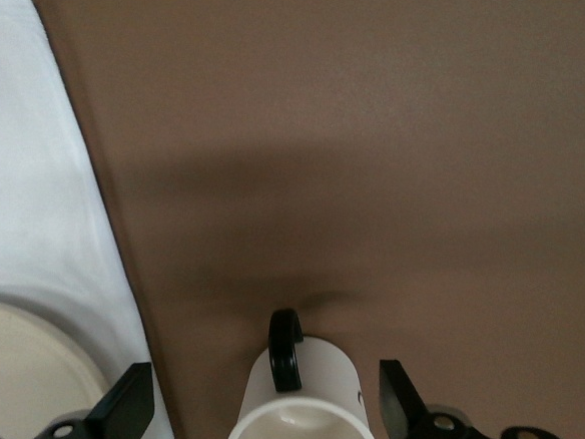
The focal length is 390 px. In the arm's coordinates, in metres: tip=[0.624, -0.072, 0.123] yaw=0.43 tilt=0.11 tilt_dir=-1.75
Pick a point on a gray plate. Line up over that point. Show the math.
Gray plate: at (19, 377)
Going straight down, the gripper lands at: (287, 269)
Gap right in the picture ≈ -0.222 m
Gap up in the picture ≈ -0.092 m
Picture right, in the arm's axes = (cos(yaw), sin(yaw)) = (cos(0.43), sin(0.43)) = (0.909, 0.417)
Picture up, in the arm's axes = (-sin(yaw), cos(yaw)) = (-0.417, 0.909)
Move = gap right × picture right + gap up × picture up = -0.222 × (0.909, 0.417) + (-0.092) × (-0.417, 0.909) = (-0.163, -0.176) m
New position = tip + move = (0.624, -0.072) + (-0.163, -0.176) = (0.461, -0.248) m
Length of the move = √((-0.163)² + (-0.176)²) = 0.240 m
Already lined up (within 0.02 m)? 0.240 ≥ 0.02, so no
